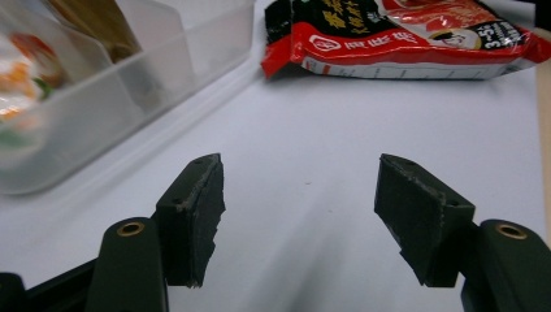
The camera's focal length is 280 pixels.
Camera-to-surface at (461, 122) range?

21.4cm

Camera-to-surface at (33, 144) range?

14.2cm

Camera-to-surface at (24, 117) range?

13.3cm

